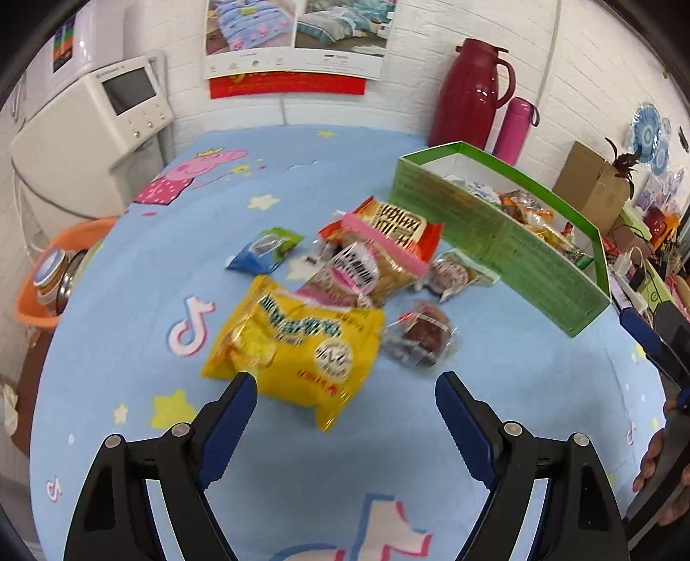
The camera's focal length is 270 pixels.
depth reading for the pink-edged pack at (370, 268):
0.196 meters
nearer of the blue cloth at (129, 345) and the spot at pixel (315, 125):
The blue cloth at (129, 345)
the tan pack at (456, 276) / the pink-edged pack at (370, 268) distance:
0.079 meters
deeper of the spot at pixel (163, 338) and the spot at pixel (266, 348):
The spot at pixel (163, 338)
distance camera to the spot at pixel (356, 268):
0.195 meters
